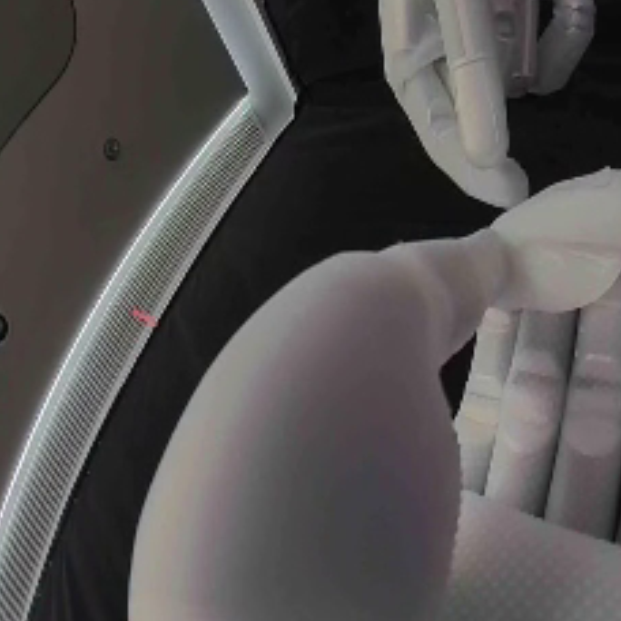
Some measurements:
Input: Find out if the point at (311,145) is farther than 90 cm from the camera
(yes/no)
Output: Yes.
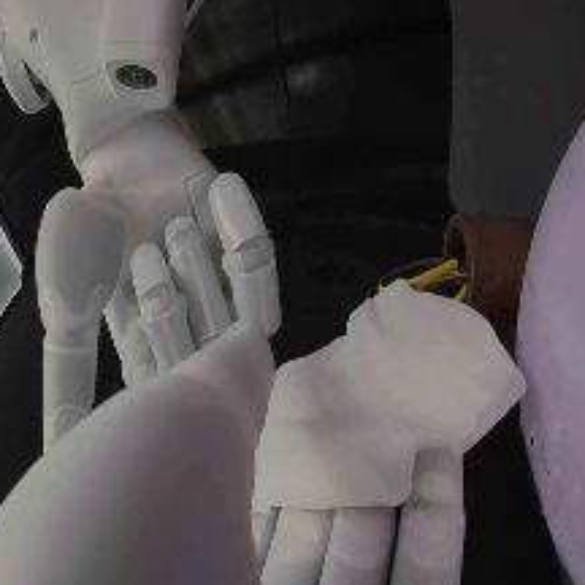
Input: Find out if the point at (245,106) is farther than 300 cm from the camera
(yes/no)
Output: No.
